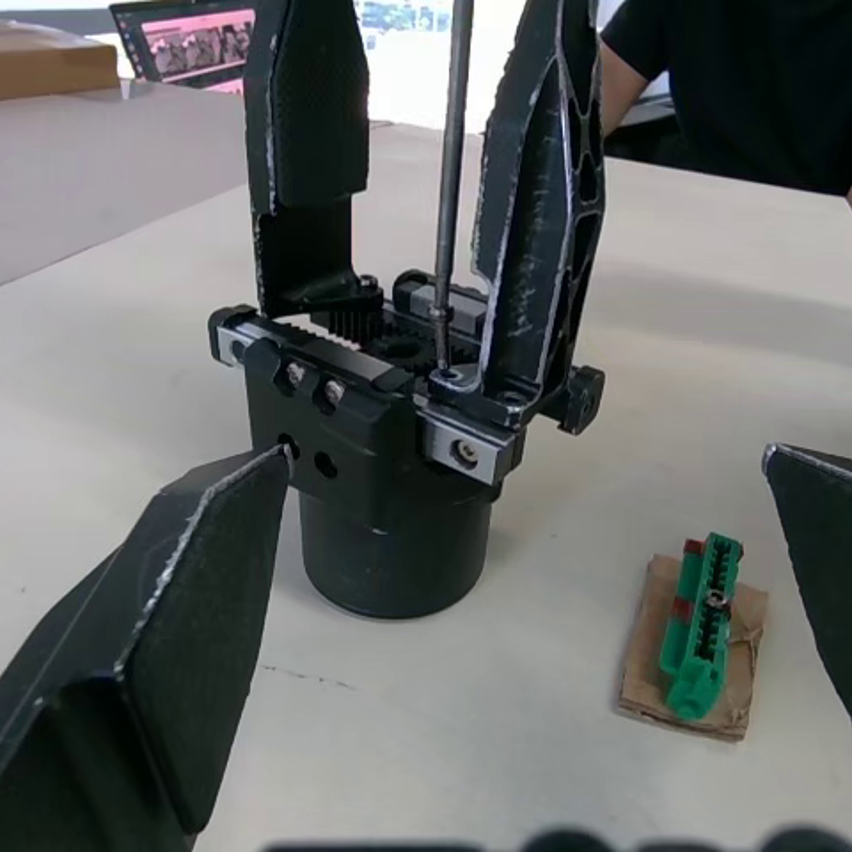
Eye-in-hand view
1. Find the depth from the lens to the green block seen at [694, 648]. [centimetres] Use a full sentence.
Relative to the camera, the green block seen at [694, 648] sits at a depth of 14.9 cm.
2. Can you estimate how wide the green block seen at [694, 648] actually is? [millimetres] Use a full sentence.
Width-wise, the green block seen at [694, 648] comes in at 15 mm.
